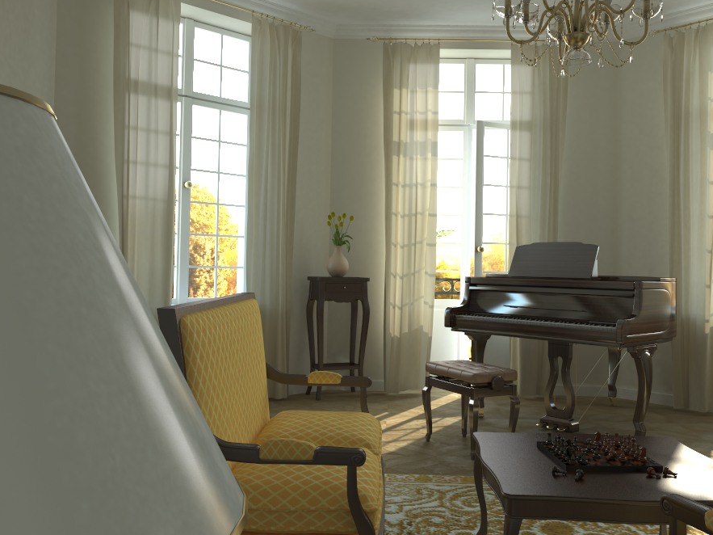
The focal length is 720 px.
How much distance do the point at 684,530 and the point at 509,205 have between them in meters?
5.40

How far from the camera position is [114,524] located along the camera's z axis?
8.6 inches

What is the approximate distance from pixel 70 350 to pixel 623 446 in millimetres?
2938

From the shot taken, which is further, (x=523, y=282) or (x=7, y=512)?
(x=523, y=282)

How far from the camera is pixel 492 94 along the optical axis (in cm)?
736

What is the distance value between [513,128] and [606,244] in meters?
1.46

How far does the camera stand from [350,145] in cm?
710

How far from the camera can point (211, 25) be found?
653 cm

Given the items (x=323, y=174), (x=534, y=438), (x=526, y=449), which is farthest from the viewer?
(x=323, y=174)

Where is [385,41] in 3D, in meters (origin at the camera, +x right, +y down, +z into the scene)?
(0.29, -2.25, 7.09)

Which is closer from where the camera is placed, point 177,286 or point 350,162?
point 177,286

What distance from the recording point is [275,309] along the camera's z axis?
21.1 ft

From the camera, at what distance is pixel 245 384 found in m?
2.76

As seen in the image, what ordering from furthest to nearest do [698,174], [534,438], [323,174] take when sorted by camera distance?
[323,174] → [698,174] → [534,438]

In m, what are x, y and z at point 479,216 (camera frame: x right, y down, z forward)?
(1.21, -0.51, 7.04)

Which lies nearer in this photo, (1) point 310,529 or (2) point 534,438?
(1) point 310,529

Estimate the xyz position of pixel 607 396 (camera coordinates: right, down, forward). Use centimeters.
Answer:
(245, 126, 698)

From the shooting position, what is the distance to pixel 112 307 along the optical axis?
10.3 inches

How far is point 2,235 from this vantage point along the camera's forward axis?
0.77 ft

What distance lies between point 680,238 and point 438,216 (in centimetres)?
231

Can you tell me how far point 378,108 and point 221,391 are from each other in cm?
516

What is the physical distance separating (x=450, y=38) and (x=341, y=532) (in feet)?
19.3

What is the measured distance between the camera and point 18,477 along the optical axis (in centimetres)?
20
